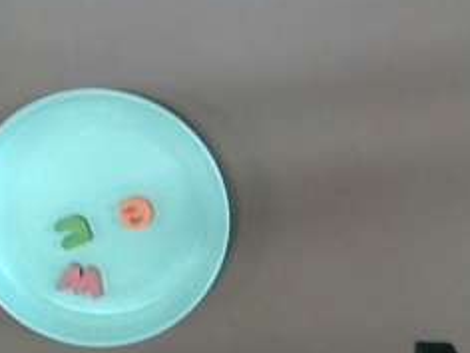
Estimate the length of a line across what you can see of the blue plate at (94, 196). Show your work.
True size ≈ 19.7 cm
Opposite edges: (96, 90), (96, 346)
Size in pixels = 346 - 90 = 256 px
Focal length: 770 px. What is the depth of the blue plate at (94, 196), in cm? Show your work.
Depth = focal length * true size / size in pixels = 770 * 19.7 / 256 = 59.3 cm
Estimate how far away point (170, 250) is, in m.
0.597
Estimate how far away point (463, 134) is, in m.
0.591
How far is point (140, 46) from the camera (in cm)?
58.1
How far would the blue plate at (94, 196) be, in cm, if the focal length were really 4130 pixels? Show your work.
Depth = focal length * true size / size in pixels = 4130 * 19.7 / 256 = 317.8 cm
